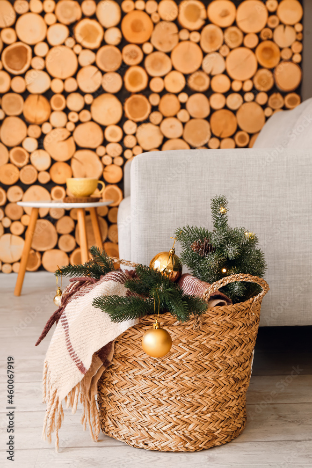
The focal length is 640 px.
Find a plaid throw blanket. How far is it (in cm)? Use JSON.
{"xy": [88, 347], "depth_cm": 134.7}
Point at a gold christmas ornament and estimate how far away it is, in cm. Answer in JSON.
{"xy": [156, 339], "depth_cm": 126.5}
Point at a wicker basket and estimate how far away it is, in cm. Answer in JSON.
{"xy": [183, 379], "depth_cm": 134.7}
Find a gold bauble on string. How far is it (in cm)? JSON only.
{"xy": [167, 264], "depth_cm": 144.8}
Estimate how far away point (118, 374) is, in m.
1.38
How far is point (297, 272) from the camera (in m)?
1.68
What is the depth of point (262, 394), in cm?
164.9
